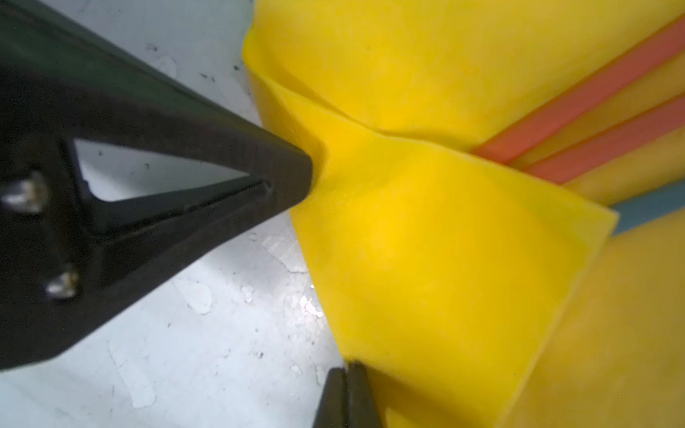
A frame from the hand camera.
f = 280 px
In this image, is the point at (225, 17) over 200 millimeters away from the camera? No
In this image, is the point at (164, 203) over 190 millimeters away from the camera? No
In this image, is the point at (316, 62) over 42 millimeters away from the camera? Yes
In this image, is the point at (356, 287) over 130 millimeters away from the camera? No
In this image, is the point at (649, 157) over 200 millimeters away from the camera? No
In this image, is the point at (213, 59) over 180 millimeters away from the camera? No
